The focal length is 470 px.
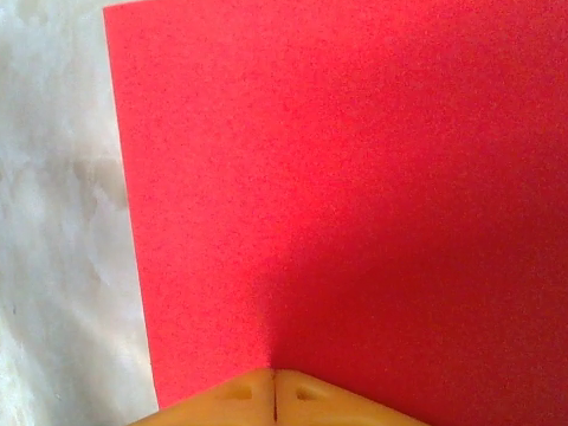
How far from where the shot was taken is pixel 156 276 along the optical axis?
0.352ft

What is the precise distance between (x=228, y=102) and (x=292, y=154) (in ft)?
0.057

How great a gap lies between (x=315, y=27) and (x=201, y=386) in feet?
0.257

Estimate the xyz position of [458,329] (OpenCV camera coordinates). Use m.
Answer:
(0.026, 0.017, 0.069)

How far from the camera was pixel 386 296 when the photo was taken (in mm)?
75

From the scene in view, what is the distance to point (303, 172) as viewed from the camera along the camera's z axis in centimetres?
8.0

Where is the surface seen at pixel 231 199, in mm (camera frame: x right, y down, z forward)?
(-10, -3, 91)

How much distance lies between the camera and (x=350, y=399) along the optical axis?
3.02 inches

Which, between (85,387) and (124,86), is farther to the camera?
(85,387)

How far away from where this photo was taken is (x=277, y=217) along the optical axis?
0.085 meters

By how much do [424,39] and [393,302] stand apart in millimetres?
39

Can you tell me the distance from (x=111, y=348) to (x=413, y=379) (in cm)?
11.2

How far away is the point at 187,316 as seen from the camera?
10.3 centimetres

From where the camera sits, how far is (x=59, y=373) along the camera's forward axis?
18.9cm

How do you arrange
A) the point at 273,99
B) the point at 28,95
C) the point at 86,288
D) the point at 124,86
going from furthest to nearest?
the point at 28,95 → the point at 86,288 → the point at 124,86 → the point at 273,99

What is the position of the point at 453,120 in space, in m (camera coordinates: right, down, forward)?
(0.023, -0.013, 0.065)

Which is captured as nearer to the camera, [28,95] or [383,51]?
[383,51]

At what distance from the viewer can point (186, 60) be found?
0.299ft

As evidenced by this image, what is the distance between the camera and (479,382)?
69 millimetres

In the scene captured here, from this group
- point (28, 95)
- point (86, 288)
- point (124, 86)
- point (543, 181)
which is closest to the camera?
point (543, 181)

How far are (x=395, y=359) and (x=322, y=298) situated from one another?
1.6 cm

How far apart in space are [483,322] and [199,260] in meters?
0.057
